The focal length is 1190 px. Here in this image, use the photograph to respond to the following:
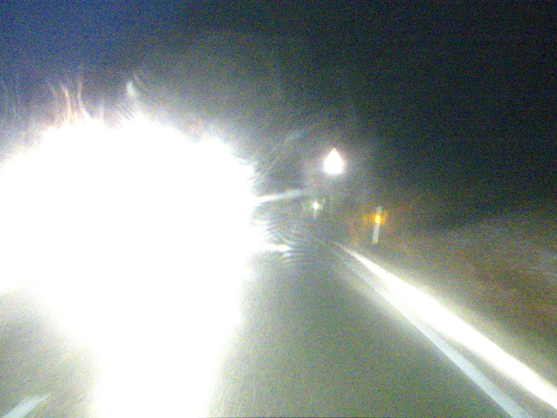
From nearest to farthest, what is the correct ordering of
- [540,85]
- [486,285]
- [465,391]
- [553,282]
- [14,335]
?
1. [465,391]
2. [14,335]
3. [553,282]
4. [486,285]
5. [540,85]

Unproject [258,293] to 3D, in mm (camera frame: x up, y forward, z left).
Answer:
(-1272, 18140, 306)

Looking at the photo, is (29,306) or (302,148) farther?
(302,148)

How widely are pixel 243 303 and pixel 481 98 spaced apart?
3489cm

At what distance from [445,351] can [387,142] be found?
41.8 metres

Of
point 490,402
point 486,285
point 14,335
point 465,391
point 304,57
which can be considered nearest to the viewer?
point 490,402

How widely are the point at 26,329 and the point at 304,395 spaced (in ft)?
16.6

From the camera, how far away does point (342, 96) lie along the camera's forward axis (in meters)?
53.0

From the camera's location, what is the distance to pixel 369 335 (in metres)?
13.0

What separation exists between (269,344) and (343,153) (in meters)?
41.5

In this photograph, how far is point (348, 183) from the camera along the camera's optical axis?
175 ft

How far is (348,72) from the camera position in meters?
53.0

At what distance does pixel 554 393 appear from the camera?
8.57 metres

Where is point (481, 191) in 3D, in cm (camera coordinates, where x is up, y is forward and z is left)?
(72, 5030, -857)

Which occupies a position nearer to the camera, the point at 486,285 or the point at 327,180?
the point at 486,285

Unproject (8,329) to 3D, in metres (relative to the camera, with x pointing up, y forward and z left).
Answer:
(-1.32, 13.24, 2.98)

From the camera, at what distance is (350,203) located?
53222 millimetres

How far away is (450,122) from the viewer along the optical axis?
5186 centimetres

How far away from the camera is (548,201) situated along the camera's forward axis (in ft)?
90.6

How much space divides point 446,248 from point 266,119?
28.7m

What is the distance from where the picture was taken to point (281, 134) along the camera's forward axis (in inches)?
2094

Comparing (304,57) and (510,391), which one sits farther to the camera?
(304,57)

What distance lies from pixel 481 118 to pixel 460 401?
41956 mm
